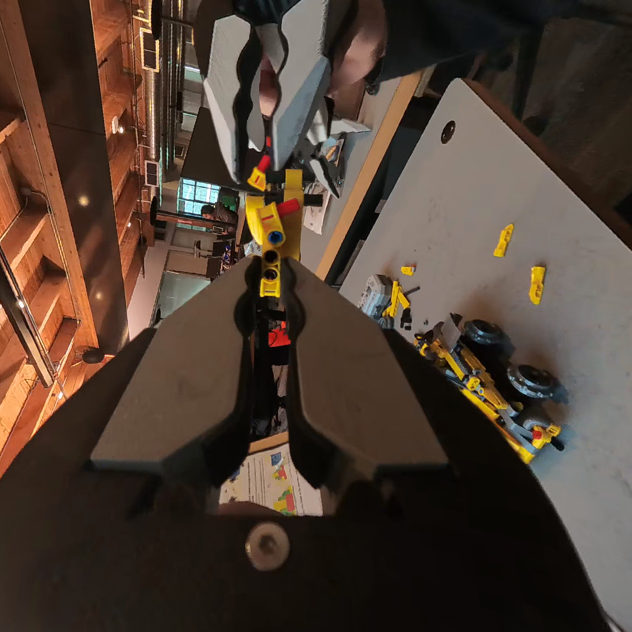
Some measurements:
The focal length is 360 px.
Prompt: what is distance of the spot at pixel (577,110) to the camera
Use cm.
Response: 117.5 cm

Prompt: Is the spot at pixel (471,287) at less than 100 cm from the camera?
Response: yes

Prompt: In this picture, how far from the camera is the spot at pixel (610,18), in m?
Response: 0.969 m

